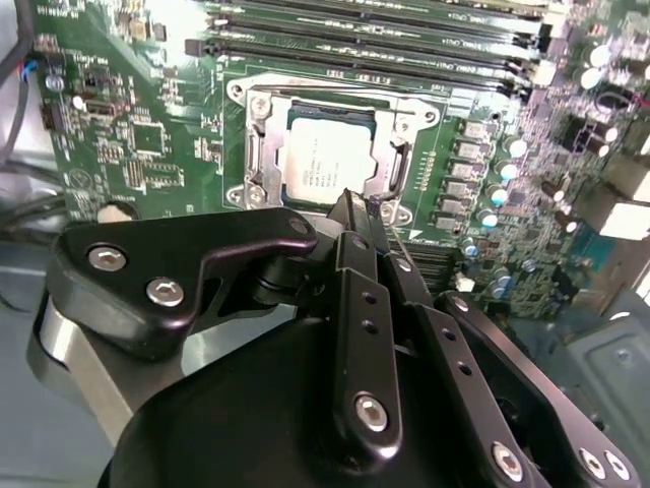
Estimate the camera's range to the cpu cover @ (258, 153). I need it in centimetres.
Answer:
20.2
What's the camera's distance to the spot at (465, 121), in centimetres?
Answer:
19.3
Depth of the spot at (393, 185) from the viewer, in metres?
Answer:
0.210
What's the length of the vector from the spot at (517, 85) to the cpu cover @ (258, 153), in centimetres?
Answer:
12.4
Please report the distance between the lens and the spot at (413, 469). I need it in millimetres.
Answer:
64
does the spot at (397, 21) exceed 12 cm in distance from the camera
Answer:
Yep.
